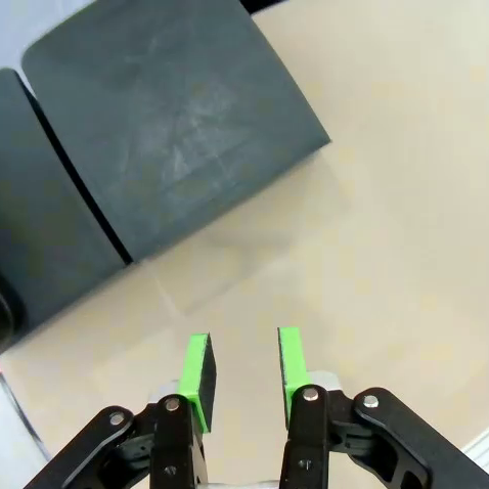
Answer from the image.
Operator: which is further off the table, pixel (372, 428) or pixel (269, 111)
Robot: pixel (372, 428)
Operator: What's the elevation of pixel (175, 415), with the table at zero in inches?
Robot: roughly 11.3 in
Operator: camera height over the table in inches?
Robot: roughly 15.1 in
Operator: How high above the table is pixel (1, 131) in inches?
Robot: roughly 4.3 in
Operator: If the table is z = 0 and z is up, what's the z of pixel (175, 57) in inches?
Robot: roughly 3.8 in
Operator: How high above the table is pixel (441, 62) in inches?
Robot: roughly 0.0 in
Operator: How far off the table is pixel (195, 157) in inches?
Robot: roughly 2.8 in
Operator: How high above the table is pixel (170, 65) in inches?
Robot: roughly 3.7 in
